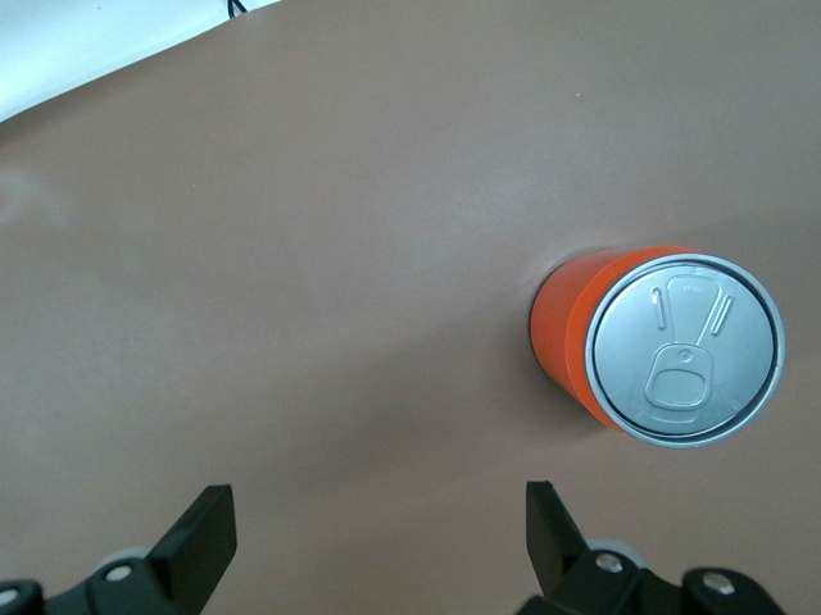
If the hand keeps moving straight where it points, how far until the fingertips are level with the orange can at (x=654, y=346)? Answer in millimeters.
249 millimeters
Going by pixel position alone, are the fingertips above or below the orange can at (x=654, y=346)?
below
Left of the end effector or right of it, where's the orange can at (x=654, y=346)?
right
